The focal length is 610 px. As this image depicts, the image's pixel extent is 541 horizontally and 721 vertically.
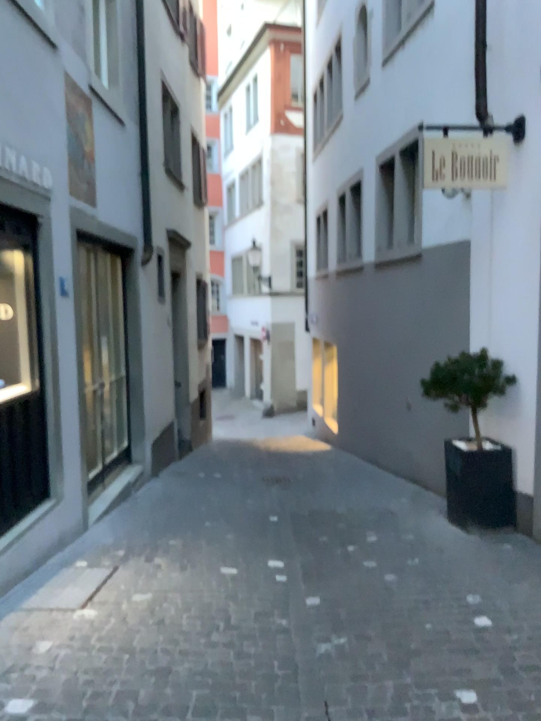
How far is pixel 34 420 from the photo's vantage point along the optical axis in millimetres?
4328

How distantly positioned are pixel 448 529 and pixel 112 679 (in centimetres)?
298

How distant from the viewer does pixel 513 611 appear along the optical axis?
3.22 meters

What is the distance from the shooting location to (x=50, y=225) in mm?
4473

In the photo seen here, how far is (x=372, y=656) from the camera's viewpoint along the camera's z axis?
280 centimetres

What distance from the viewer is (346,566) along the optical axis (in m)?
4.06

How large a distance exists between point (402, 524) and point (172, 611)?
2.32 m

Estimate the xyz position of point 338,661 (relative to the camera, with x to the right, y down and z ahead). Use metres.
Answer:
(0.31, 1.40, 2.76)

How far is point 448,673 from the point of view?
2.62 meters

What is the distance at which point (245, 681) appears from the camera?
258cm

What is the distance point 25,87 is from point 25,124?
269mm

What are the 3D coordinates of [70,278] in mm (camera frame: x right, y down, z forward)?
(-1564, -580, 4793)

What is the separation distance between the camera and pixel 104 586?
12.0 feet

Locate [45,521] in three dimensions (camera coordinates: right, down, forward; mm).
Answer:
(-1594, 1198, 4332)

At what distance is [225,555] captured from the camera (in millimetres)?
4305

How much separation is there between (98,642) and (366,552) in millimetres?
2062
